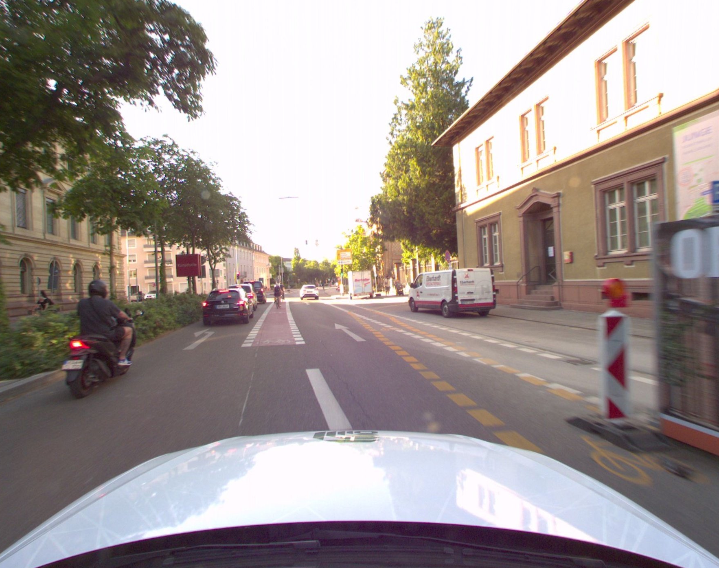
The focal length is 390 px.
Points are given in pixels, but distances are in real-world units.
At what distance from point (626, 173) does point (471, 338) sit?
7808 millimetres

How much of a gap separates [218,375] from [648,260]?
621cm

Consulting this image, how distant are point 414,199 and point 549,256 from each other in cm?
1013

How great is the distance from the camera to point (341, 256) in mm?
44086

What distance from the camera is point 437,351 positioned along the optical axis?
8715 mm

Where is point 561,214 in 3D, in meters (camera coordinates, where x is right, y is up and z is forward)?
(7.98, 2.73, 16.10)

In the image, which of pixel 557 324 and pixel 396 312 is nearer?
pixel 557 324

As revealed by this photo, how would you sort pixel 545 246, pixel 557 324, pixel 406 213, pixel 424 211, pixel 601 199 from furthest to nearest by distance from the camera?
pixel 406 213 > pixel 424 211 > pixel 545 246 > pixel 601 199 > pixel 557 324

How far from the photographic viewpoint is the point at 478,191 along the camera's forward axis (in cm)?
2266

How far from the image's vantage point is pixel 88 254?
115 feet

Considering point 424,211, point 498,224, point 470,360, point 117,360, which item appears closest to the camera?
point 117,360

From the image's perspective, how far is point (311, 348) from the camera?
30.7 ft

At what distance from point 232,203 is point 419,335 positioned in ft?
61.8

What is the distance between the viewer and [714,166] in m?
10.5

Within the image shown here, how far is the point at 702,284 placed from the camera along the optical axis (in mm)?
3488

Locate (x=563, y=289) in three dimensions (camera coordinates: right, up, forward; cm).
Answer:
(801, -21, 1603)

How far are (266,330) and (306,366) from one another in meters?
6.44

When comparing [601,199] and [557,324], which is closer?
[557,324]

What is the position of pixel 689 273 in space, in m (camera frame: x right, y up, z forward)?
(2.87, 0.10, 3.60)

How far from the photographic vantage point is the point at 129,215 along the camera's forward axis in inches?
572

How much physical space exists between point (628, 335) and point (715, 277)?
2.87ft

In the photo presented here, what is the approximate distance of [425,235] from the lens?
2788 cm

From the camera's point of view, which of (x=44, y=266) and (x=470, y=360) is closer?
(x=470, y=360)
